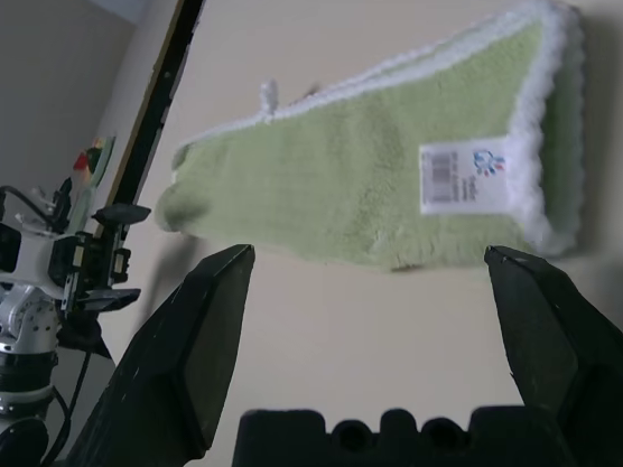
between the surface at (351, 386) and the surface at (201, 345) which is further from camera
The surface at (351, 386)

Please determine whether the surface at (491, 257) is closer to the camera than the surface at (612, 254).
Yes

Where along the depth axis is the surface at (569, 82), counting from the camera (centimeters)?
17.1 cm

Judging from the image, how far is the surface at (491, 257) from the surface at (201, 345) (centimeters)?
8.0 cm

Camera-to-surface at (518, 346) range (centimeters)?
10.2 cm

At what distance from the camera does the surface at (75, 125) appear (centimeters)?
216.6 cm

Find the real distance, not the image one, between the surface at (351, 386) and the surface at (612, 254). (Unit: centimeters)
13.9 cm

